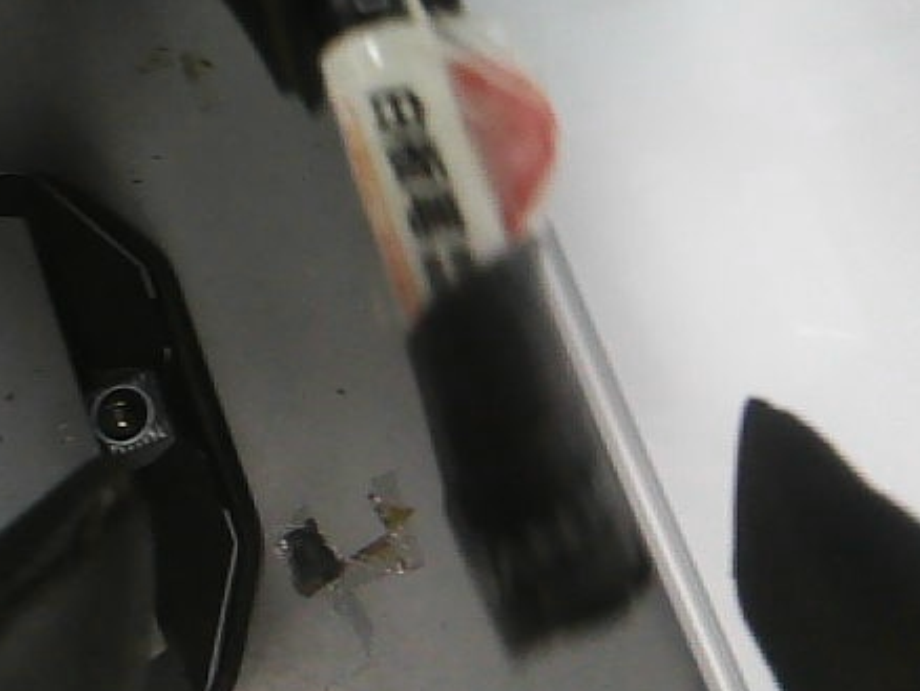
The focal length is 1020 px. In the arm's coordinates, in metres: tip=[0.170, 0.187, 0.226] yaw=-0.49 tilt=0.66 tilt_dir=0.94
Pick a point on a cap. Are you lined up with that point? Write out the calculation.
Cap: pixel (524, 454)
Where the gripper would land if it went straight down: (450, 521)
Offset right in the image: about 0.006 m
Offset up in the image: about 0.006 m
Image right, in the arm's axes = (cos(yaw), sin(yaw)) = (cos(-0.49), sin(-0.49)) = (0.882, -0.471)
Image up, in the arm's axes = (-sin(yaw), cos(yaw)) = (0.471, 0.882)
Move = offset right * image right + offset up * image up = 0.006 * (0.882, -0.471) + 0.006 * (0.471, 0.882) = (0.008, 0.002) m
Target = tip + move = (0.170, 0.187) + (0.008, 0.002) = (0.178, 0.189) m
Length of the move = sqrt(0.008^2 + 0.002^2) = 0.008 m
Lined up (within 0.02 m)? 0.008 < 0.02, so yes
